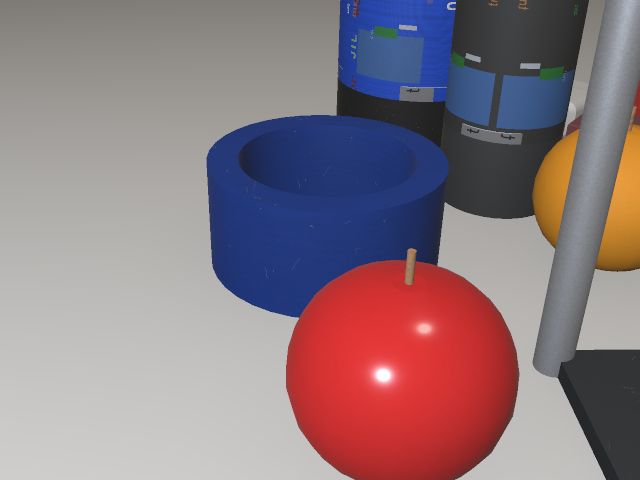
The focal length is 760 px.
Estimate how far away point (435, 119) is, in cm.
41.9
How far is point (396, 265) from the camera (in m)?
0.22
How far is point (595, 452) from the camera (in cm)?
24.2
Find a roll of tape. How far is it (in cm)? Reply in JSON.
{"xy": [315, 233], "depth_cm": 28.4}
